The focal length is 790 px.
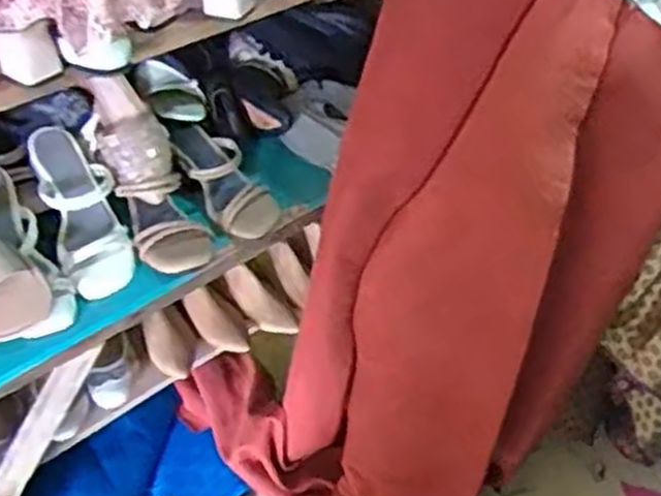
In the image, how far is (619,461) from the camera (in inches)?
55.75

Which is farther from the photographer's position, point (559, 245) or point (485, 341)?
point (485, 341)

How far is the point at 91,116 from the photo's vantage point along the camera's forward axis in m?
1.003

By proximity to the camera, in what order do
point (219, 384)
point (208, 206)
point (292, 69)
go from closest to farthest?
point (208, 206) → point (292, 69) → point (219, 384)

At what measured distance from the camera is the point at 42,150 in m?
0.995

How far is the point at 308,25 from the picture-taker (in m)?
1.116

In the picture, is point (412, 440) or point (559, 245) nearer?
point (559, 245)

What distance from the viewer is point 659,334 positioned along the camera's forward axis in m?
1.031

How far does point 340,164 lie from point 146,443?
25.46 inches

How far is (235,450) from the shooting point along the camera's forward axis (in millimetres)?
1329

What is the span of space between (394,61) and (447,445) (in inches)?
23.09

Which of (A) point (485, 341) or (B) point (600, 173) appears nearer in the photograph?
(B) point (600, 173)

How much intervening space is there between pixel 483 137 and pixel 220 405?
723 mm

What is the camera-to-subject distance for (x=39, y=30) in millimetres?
799

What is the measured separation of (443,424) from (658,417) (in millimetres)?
318

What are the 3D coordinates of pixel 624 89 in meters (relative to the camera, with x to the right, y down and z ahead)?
(0.330, -0.178, 0.861)

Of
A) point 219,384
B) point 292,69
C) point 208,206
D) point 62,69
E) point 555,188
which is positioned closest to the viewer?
point 62,69

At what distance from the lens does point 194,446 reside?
4.538ft

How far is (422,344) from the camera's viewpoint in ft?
3.804

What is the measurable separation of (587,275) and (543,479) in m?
0.563

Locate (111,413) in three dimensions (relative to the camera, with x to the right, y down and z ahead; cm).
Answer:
(-33.5, 25.4, 123.9)

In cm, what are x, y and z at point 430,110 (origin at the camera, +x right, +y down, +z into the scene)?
(12.0, -16.6, 93.8)

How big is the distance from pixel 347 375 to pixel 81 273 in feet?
1.536
